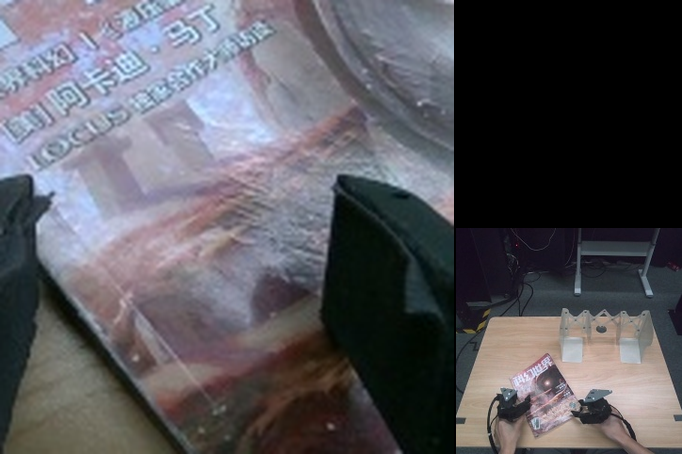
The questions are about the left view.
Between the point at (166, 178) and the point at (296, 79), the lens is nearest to the point at (166, 178).
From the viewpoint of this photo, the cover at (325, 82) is 5.2 in away.
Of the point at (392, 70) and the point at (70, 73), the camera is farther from the point at (392, 70).
